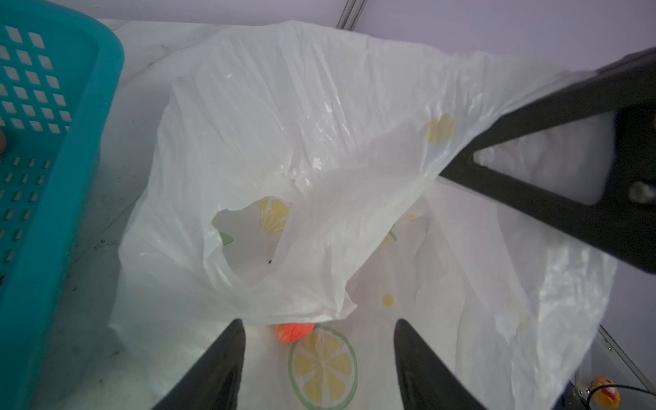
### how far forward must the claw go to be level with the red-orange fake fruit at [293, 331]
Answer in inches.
approx. 3.0 inches

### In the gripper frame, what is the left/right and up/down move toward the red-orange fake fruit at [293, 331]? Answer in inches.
left 1.0 inches; down 4.1 inches

